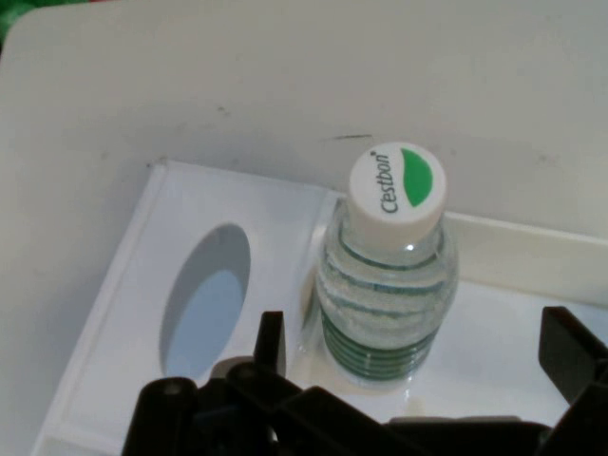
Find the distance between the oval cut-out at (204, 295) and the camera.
approximately 14.6 in
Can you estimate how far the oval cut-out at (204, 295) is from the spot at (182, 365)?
approximately 1.8 in
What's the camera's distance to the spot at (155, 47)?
approximately 19.1 in
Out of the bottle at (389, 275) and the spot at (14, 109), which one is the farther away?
the spot at (14, 109)
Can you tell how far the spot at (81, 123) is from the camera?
approximately 17.9 in
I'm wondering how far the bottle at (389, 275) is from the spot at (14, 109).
approximately 15.3 in
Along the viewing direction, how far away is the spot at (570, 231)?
approximately 14.7 in
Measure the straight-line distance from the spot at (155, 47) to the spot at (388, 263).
approximately 14.2 in
